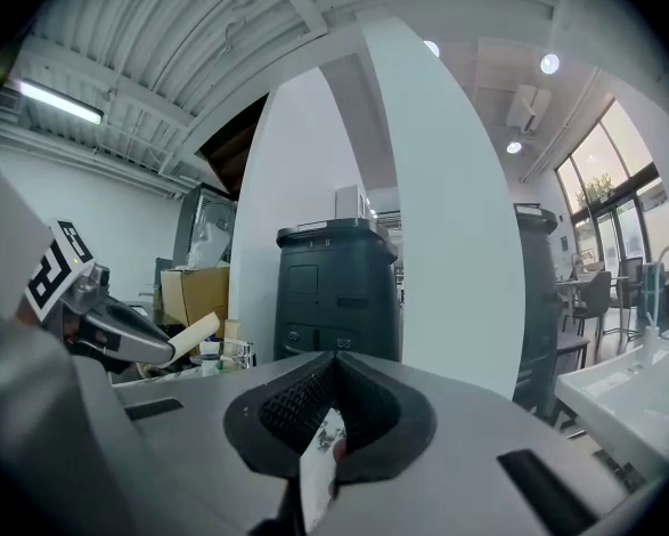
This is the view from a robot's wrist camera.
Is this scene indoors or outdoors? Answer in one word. Indoors
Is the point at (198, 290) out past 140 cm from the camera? No.
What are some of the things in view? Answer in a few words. Dark bins, cardboard box, chairs, sink, windows, gripper
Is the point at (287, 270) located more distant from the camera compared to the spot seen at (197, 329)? Yes.
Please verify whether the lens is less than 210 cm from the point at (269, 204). Yes.
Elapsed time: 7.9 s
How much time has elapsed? The elapsed time is 7.9 seconds.
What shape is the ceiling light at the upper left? It is a long, narrow bar.
